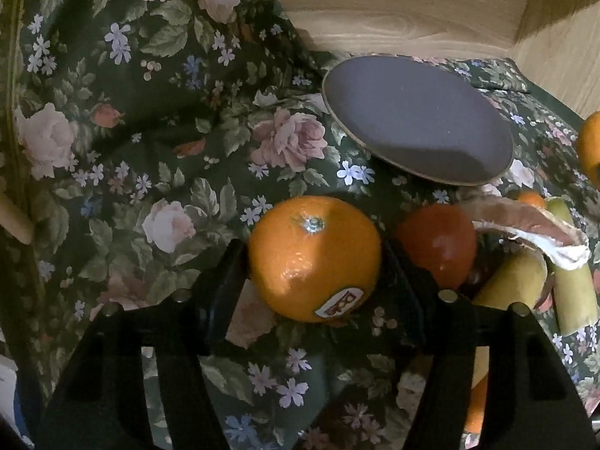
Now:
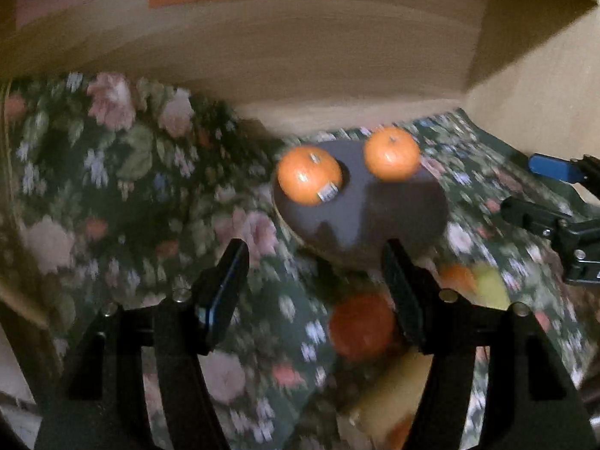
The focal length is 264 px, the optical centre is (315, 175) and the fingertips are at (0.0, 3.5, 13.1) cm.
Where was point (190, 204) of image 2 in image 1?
[223, 105]
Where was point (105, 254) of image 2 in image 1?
[113, 157]
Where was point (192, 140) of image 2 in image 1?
[234, 31]
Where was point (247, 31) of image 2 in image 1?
out of view
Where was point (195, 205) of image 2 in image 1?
[229, 107]
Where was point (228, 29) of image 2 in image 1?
out of view
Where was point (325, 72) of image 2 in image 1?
out of view
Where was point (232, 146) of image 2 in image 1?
[277, 51]
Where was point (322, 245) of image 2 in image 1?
[382, 148]
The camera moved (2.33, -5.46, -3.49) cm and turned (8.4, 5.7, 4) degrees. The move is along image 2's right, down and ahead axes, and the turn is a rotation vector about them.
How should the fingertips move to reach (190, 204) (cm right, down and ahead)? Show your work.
Match in image 1: (223, 105)
Lens distortion: too large to triangulate
Estimated depth ≈ 24.5 cm
Right of the camera ≈ -12.6 cm
Down from the camera ≈ 2.9 cm
From the fingertips = (right, down, depth) − fingertips = (-12.6, 2.9, 24.5) − (0.0, 3.5, 13.1) = (-12.6, -0.6, 11.4) cm
Between the fingers? no
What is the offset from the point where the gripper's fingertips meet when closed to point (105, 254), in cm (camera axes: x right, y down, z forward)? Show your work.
Match in image 1: (113, 157)
Lens distortion: too large to triangulate
Estimated depth ≈ 17.8 cm
Right of the camera ≈ -19.3 cm
Down from the camera ≈ 7.3 cm
From the fingertips = (right, down, depth) − fingertips = (-19.3, 7.3, 17.8) − (0.0, 3.5, 13.1) = (-19.3, 3.8, 4.7) cm
Between the fingers? no
